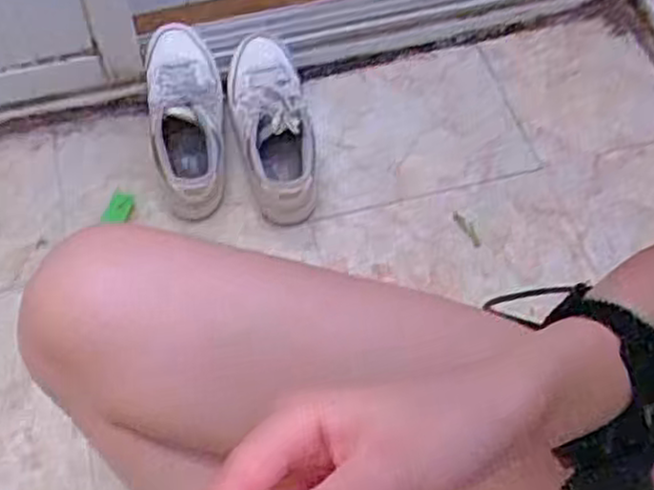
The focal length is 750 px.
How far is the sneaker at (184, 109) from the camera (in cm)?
95.0
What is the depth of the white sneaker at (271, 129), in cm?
93.8
